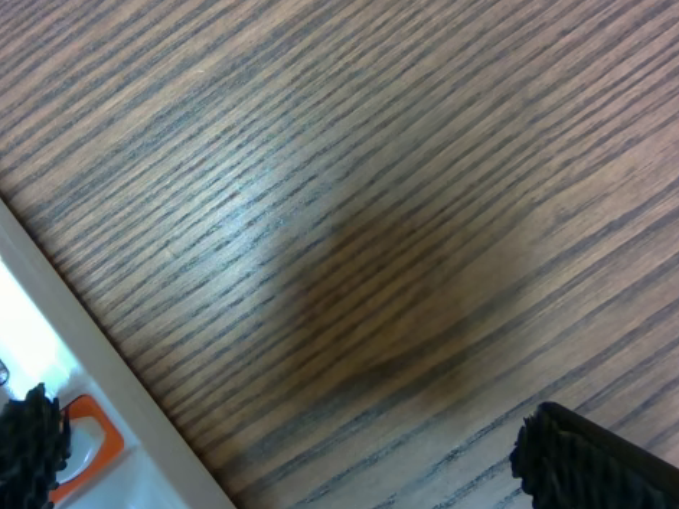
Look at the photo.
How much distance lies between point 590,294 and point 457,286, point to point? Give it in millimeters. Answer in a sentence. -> In the real scene, point 590,294 and point 457,286 are separated by 34 millimeters, point to point.
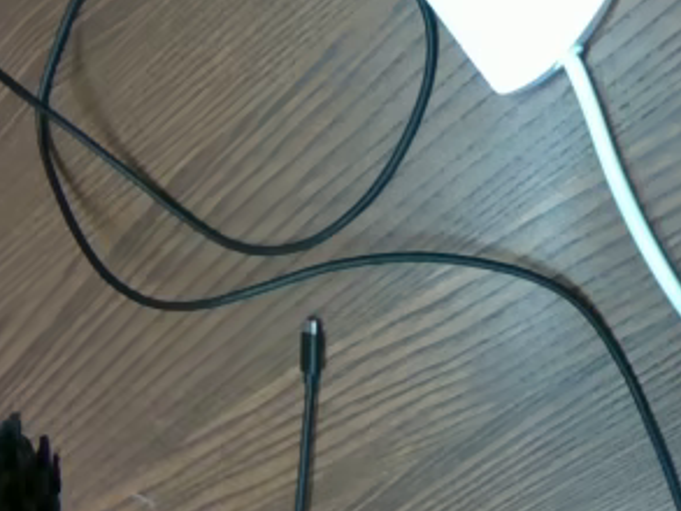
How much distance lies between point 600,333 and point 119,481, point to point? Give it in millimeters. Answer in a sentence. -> In the real scene, point 600,333 and point 119,481 are separated by 288 millimeters, point to point.
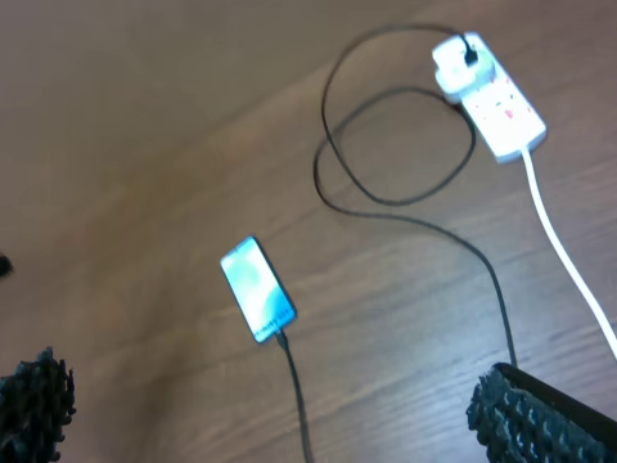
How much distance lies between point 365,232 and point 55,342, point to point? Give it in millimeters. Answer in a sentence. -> In the real scene, point 365,232 and point 55,342 are separated by 666 millimeters, point to point.
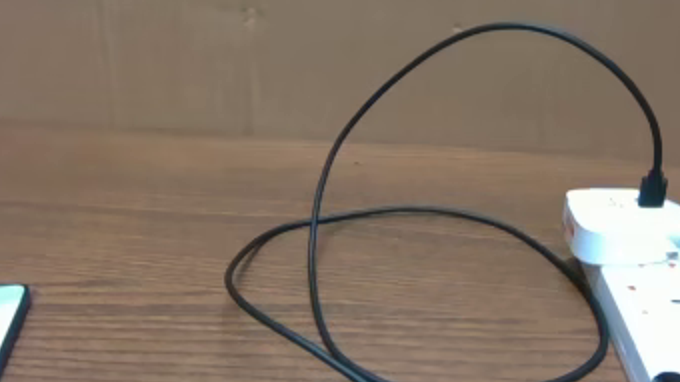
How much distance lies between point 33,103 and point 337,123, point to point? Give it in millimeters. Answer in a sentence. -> In the real scene, point 33,103 and point 337,123 are separated by 323 millimeters, point to point.
